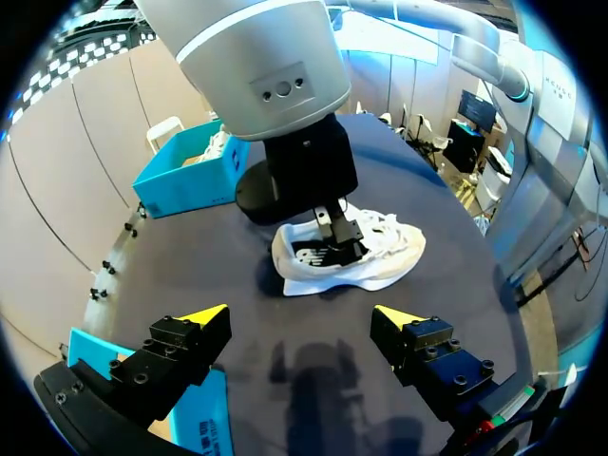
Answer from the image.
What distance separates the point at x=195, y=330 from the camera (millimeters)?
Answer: 70 mm.
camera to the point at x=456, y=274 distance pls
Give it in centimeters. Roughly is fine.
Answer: 33 cm.
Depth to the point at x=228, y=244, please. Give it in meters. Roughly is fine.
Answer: 0.42 m.
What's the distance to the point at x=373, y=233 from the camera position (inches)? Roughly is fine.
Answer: 12 in.
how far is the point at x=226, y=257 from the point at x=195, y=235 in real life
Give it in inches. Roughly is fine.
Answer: 5 in.
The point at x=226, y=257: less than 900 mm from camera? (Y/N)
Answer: Y.
